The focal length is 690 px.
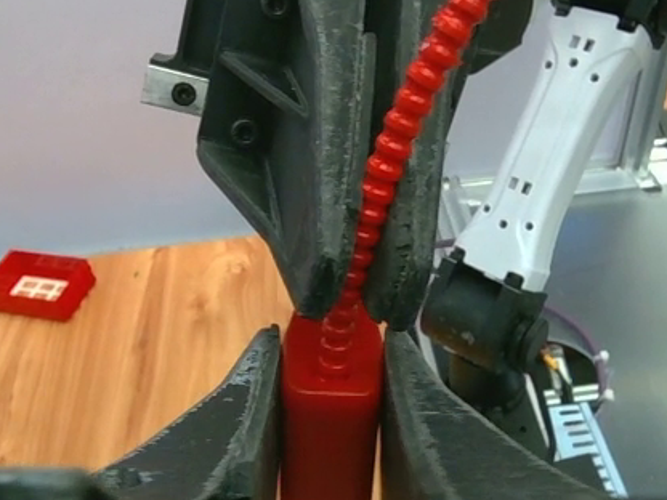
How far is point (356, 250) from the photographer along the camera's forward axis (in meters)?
0.11

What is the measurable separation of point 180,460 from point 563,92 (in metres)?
0.45

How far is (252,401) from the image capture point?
10.2 centimetres

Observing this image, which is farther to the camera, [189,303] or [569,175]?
[189,303]

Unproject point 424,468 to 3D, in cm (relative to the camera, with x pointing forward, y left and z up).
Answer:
(7.9, -1.0, -2.5)

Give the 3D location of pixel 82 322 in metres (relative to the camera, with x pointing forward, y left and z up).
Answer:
(0.710, 0.257, -0.075)

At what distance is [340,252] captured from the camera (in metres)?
0.10

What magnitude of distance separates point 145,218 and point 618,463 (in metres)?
0.58

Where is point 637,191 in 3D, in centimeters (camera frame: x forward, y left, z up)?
(79.0, -34.8, 6.7)

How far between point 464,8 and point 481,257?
410mm

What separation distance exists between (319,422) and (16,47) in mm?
694

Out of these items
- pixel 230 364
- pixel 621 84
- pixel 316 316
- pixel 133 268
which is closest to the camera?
pixel 316 316

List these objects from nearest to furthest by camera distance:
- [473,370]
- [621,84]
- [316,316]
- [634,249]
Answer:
[316,316], [621,84], [473,370], [634,249]

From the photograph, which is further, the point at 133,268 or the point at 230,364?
the point at 133,268

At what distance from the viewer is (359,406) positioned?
11.1 cm

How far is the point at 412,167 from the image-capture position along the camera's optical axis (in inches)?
4.31

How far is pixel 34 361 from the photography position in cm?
67.5

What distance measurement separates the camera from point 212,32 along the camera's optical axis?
0.17 m

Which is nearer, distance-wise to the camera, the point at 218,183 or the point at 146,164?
the point at 218,183

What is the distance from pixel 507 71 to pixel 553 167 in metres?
0.31

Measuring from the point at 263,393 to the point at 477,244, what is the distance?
0.41 metres

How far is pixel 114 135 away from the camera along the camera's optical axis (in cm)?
76.2

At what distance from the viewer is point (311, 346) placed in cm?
11.7
